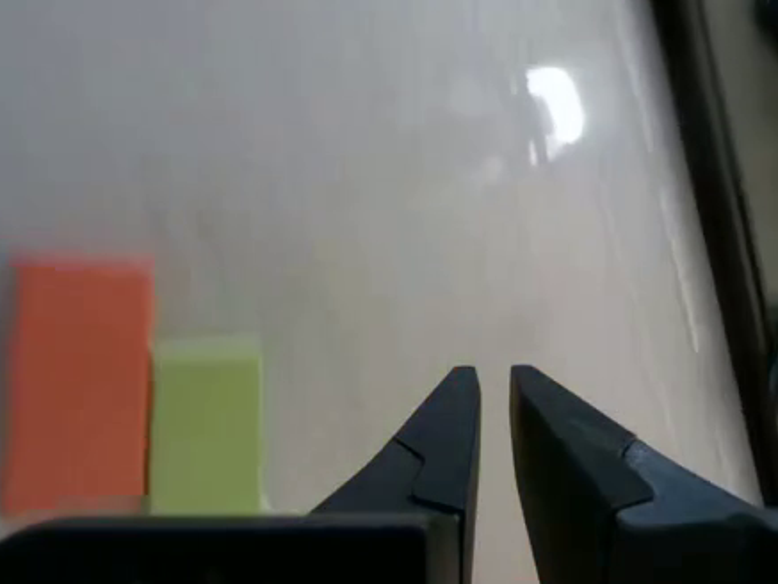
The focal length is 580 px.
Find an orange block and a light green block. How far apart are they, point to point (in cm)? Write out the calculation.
Orange block: at (77, 383), depth ≈ 13.8 cm
Light green block: at (205, 421), depth ≈ 15.3 cm
Gap across the image ≈ 2.7 cm
Depth gap = 15.3 − 13.8 = 1.5 cm
Total distance = √(gap across the image² + depth gap²) = √(2.7² + 1.5²) = 3.1 cm
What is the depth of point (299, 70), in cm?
18.5
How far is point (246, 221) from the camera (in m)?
0.174
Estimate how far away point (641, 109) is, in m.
0.282
